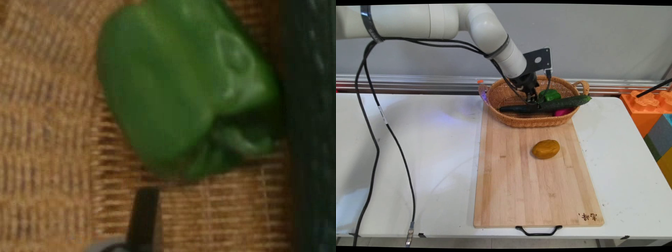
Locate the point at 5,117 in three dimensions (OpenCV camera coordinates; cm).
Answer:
(-7.3, -0.4, 28.3)

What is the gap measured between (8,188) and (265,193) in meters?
0.113

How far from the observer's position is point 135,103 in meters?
0.247

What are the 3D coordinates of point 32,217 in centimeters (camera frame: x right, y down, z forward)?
(-6.0, 4.1, 28.1)

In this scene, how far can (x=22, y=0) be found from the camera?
0.279 metres

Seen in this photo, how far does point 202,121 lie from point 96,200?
82 mm

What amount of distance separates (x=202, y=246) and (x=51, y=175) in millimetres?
76

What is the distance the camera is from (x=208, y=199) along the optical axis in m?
0.272

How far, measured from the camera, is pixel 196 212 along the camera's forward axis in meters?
0.273

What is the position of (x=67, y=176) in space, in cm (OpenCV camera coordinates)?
(-4.6, 2.3, 28.8)

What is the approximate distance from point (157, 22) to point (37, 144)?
0.087 m

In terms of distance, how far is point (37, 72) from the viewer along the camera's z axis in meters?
0.289

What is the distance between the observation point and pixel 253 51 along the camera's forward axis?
0.750 ft

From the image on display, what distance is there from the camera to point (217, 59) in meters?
0.229

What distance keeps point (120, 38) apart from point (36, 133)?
68 millimetres

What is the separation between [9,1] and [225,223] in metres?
0.137

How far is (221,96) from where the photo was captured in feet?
0.740

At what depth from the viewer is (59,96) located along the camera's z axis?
29.2cm
